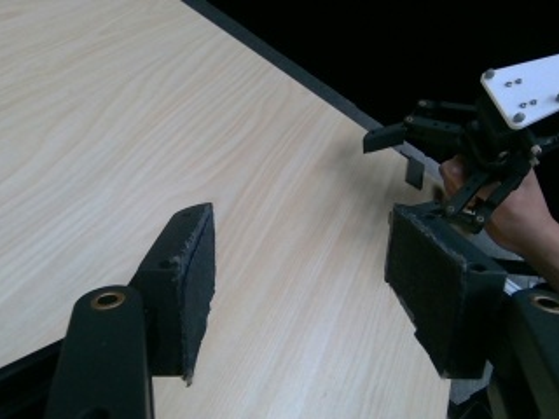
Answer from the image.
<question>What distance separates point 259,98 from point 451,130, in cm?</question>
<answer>19.1 centimetres</answer>
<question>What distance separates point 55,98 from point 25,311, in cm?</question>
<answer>17.5 centimetres</answer>
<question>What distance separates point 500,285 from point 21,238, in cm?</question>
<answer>25.6 centimetres</answer>
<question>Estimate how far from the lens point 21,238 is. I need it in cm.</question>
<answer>23.0 centimetres</answer>
